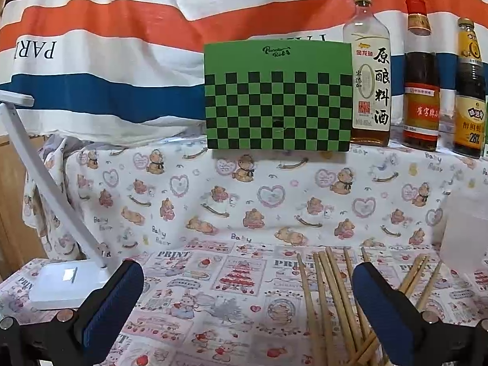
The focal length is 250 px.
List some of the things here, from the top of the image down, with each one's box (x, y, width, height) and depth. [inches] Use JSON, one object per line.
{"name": "green checkered box", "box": [204, 40, 149, 111], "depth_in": 10.2}
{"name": "wooden chopstick", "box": [354, 255, 69, 110], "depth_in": 6.1}
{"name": "wooden chopstick", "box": [416, 260, 26, 52], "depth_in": 7.8}

